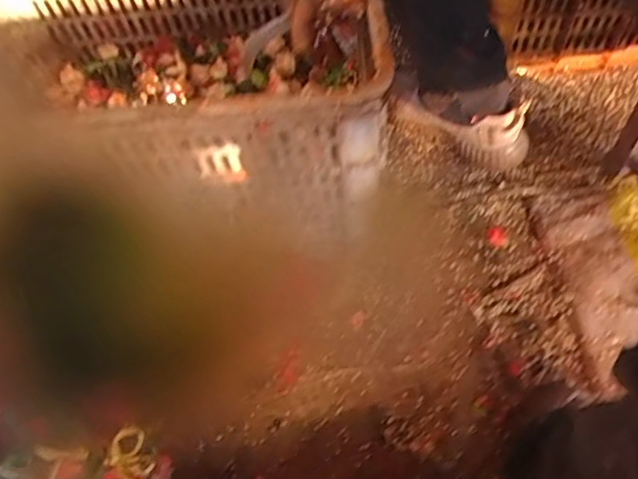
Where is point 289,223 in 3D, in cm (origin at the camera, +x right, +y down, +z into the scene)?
(-3.4, -1.9, 67.7)

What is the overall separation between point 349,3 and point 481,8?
0.202 metres

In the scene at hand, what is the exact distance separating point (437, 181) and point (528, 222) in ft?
0.495

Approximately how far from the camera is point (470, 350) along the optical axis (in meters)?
0.672

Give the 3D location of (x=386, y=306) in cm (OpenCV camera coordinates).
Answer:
(9.4, 9.2, 72.2)

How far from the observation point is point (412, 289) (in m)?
0.729

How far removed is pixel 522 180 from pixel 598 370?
0.943 feet

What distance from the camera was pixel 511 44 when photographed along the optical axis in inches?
27.54

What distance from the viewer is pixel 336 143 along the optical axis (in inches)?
21.94

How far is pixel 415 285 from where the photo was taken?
73.2 cm

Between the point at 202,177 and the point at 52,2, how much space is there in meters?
0.406

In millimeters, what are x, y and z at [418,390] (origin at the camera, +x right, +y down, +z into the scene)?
(126, 190, 658)

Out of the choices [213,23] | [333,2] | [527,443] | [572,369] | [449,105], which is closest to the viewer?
[527,443]

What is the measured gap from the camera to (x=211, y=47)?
33.68 inches

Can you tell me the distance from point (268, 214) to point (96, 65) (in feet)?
1.405

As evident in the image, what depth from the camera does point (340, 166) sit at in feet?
1.896

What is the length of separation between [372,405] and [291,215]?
0.837 feet

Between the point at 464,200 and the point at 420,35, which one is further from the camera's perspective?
the point at 464,200

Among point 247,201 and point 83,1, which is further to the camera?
point 83,1

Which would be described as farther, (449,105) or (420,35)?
(449,105)

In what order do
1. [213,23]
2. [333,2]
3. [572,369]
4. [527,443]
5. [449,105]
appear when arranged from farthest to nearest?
[213,23] → [449,105] → [572,369] → [333,2] → [527,443]

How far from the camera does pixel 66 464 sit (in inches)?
19.51

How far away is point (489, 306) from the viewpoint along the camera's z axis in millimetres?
695
